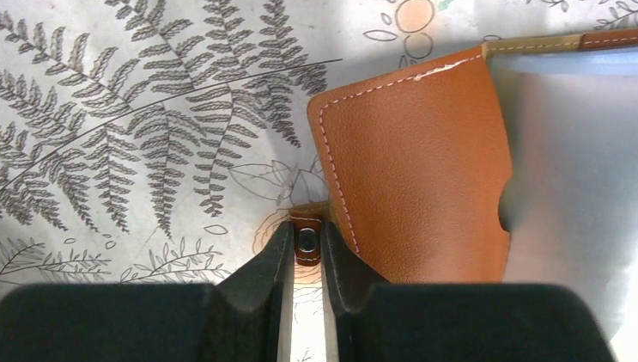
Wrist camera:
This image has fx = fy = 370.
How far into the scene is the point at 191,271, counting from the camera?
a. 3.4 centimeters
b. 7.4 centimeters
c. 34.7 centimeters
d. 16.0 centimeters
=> d. 16.0 centimeters
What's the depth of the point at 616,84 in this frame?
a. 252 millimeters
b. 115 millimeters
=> b. 115 millimeters
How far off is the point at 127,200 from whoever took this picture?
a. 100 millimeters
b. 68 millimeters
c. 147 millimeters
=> c. 147 millimeters
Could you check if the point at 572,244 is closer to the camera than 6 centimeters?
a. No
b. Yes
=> a. No
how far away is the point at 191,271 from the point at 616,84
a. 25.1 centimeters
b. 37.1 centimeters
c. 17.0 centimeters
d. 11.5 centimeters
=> c. 17.0 centimeters
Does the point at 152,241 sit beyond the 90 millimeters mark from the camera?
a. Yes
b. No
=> a. Yes
